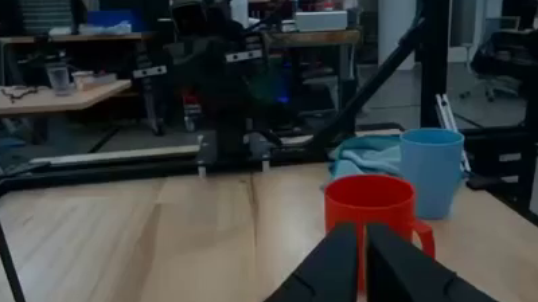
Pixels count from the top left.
Laterally, the handle lies away from the gripper tips by 7 cm to the right.
Straight-line range from the fingertips to the light blue cup seen at column 433, row 145: 42 cm.
The depth of the red cup seen at column 388, row 193 is 45 cm.
The side-to-side move that centers the gripper on the red cup seen at column 388, row 193 is 5 cm to the right.
Relative to the camera, the handle sits at a depth of 36 cm.
